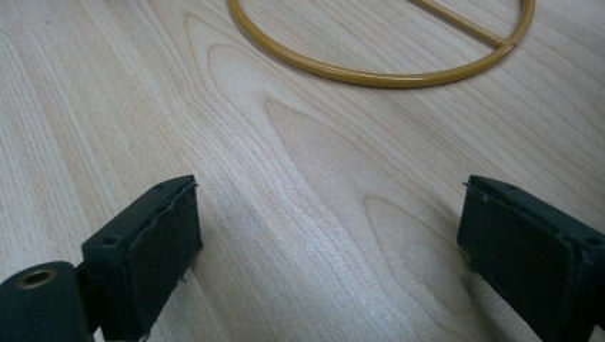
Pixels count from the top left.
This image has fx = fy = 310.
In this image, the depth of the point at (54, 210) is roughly 108 millimetres.
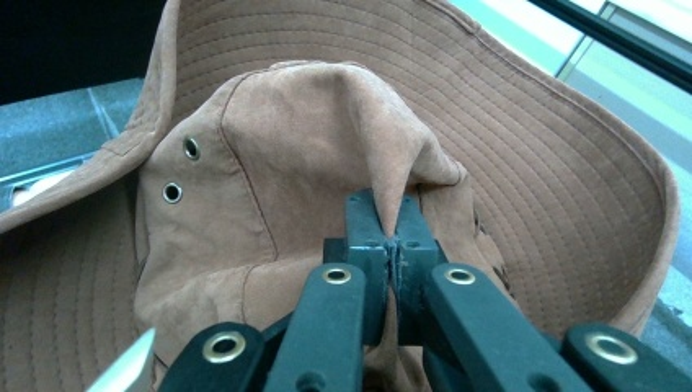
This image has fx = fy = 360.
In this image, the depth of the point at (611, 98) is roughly 1247 millimetres.
